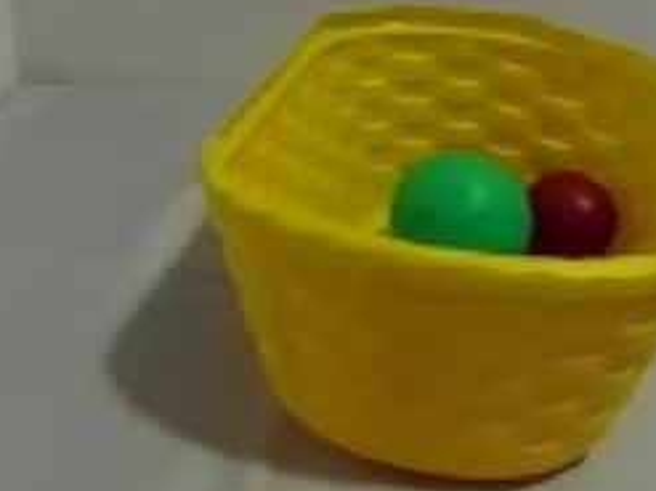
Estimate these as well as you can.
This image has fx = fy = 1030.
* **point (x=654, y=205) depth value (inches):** 18
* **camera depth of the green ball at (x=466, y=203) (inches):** 18
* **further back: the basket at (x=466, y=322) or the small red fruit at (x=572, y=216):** small red fruit
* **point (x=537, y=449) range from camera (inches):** 14
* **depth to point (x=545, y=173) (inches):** 21
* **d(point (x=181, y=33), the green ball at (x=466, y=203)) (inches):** 13
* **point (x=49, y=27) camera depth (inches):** 29
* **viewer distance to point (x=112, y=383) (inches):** 18
